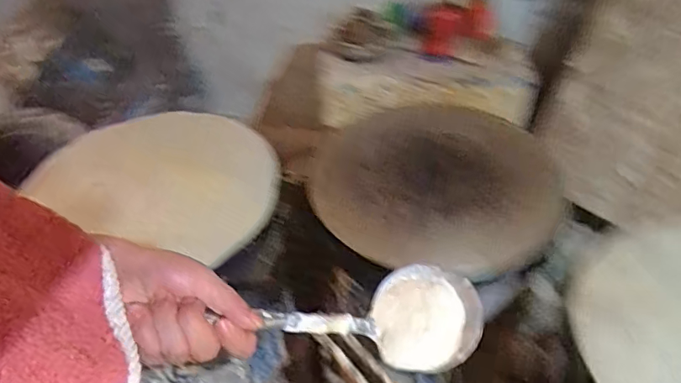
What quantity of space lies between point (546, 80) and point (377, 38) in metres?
0.496

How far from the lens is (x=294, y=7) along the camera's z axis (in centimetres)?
120.6

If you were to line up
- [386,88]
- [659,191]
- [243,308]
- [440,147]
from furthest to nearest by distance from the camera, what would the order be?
[659,191], [386,88], [440,147], [243,308]

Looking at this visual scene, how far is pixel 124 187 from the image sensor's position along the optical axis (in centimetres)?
79.1

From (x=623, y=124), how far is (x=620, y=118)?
0.055ft

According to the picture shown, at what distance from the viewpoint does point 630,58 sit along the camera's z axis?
1052 millimetres

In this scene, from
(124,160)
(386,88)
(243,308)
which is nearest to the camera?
(243,308)

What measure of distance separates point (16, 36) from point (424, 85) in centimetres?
100.8

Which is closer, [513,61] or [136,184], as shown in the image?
[136,184]

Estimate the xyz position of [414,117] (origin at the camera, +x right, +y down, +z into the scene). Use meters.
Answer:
(0.143, -0.145, 0.962)

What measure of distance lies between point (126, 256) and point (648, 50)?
1.089 m

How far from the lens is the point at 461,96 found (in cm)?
97.7

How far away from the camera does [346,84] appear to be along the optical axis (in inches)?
39.29

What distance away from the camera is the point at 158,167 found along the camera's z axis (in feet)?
2.607

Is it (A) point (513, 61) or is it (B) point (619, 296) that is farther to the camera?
(A) point (513, 61)

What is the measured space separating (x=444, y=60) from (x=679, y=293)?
63.8cm

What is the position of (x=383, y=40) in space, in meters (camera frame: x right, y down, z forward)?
(0.092, -0.320, 1.050)

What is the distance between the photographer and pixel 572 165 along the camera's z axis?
1273 mm

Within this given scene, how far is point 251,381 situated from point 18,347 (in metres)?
0.792

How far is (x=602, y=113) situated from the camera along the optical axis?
116.5 centimetres

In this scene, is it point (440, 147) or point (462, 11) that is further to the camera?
point (462, 11)

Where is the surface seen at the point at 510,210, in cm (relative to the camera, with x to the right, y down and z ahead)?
(24.7, 2.7, 71.8)

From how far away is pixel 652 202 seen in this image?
1.178 metres
